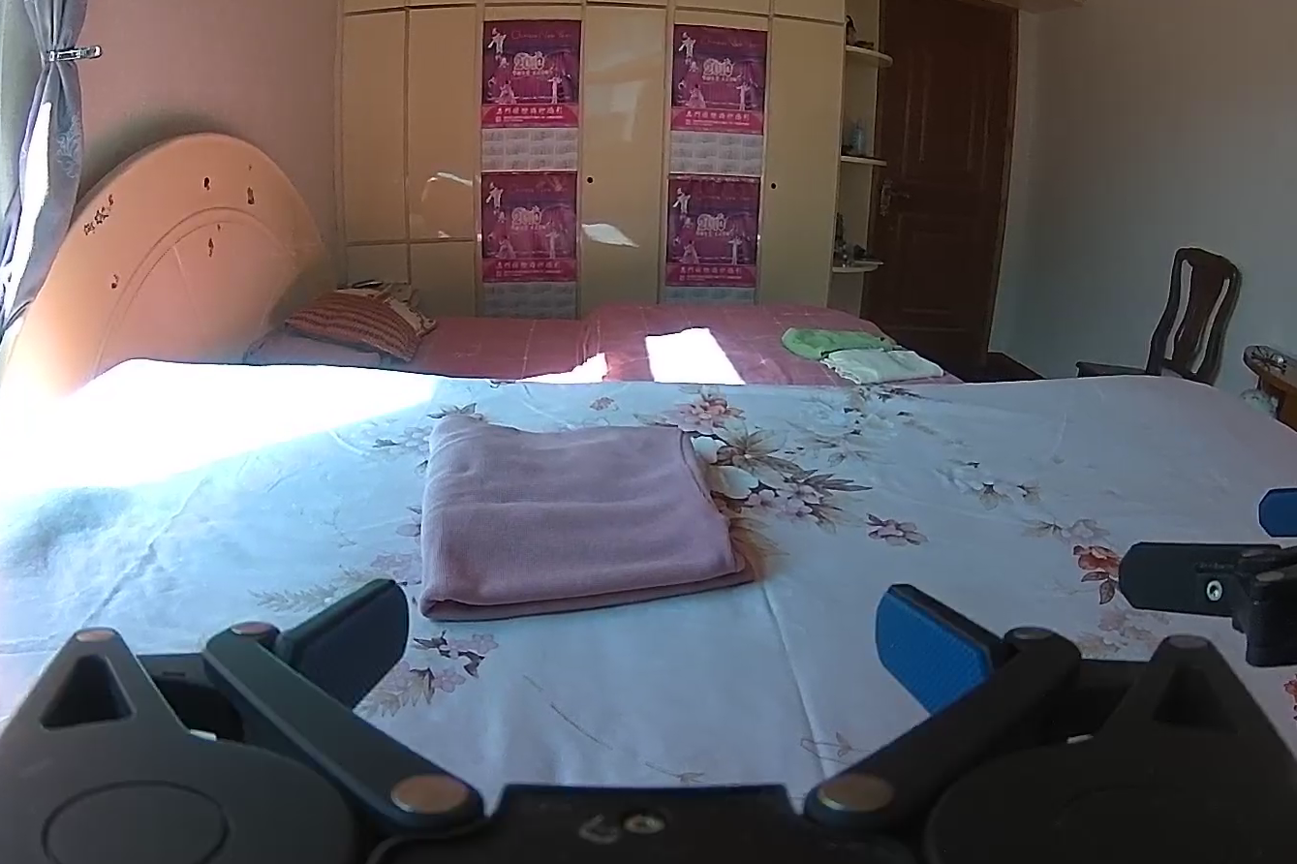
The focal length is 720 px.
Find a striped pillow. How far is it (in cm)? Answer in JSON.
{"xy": [359, 323], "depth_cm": 195.1}
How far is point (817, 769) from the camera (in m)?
0.361
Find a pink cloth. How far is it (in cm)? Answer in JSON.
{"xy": [572, 516], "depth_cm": 57.2}
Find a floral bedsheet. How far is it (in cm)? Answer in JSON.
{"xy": [955, 497], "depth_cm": 66.4}
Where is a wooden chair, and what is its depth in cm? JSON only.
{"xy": [1192, 323], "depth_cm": 223.3}
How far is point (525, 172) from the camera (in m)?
2.709
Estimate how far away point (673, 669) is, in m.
0.442
